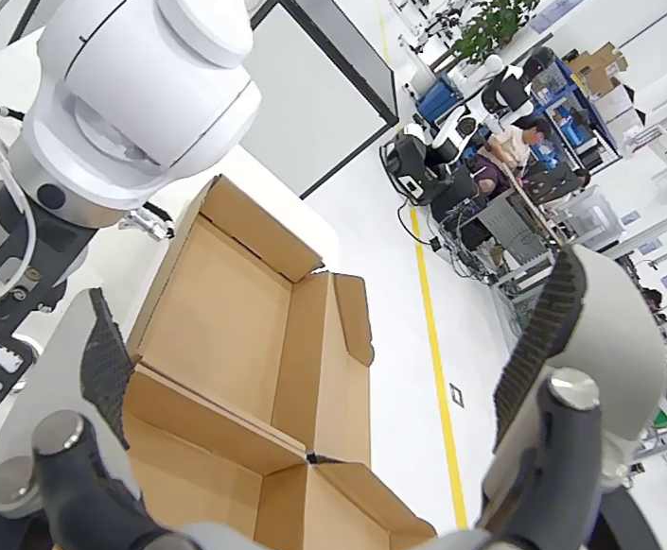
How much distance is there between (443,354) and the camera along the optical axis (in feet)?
9.121

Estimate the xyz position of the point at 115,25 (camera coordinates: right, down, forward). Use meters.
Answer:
(-0.105, -0.119, 0.215)

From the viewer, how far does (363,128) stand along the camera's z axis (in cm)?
107.1

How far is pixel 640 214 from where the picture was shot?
4.901 m

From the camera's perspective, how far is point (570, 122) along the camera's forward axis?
4.594 metres

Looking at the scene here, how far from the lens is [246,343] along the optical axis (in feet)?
1.967

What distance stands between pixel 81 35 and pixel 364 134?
0.913 m

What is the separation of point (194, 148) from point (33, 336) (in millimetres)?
265

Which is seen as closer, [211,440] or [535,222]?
[211,440]

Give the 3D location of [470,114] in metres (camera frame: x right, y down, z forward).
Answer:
(1.187, -1.416, 3.964)

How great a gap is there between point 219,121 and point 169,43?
0.043 m

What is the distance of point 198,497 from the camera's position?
1.450ft

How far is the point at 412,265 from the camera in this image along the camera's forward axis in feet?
10.499

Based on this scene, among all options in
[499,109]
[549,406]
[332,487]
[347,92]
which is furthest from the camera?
[499,109]

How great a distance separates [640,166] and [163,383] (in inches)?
248.15

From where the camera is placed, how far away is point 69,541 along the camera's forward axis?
0.064m

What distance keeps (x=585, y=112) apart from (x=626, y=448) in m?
5.525

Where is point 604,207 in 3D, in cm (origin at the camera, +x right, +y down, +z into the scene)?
(263.6, -65.9, 434.1)

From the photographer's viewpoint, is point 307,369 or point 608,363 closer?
point 608,363

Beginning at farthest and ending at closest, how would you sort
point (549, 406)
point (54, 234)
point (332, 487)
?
point (332, 487) > point (54, 234) > point (549, 406)

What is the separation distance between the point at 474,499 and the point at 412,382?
24.96 inches

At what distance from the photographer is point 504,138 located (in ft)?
14.211

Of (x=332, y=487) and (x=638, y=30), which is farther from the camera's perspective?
(x=638, y=30)
